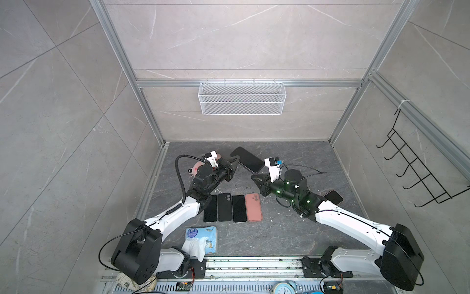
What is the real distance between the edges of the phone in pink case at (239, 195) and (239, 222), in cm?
14.0
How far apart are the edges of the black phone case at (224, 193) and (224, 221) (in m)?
0.15
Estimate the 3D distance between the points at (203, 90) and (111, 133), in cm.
47.4
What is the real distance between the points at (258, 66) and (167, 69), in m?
0.45
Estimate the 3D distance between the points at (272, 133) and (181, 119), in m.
0.61
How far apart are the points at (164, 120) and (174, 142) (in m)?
0.16
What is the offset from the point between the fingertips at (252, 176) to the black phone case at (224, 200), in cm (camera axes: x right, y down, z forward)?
-13.2, 15.3, 19.9
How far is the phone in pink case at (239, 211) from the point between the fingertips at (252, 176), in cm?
26.2
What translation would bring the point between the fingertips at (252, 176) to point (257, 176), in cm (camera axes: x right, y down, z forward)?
2.0, -0.4, -3.5
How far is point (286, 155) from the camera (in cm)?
115.9
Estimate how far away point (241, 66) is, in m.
0.89
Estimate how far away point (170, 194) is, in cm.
97.7
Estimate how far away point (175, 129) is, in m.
1.20
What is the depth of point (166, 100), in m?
1.03
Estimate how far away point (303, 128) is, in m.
1.20
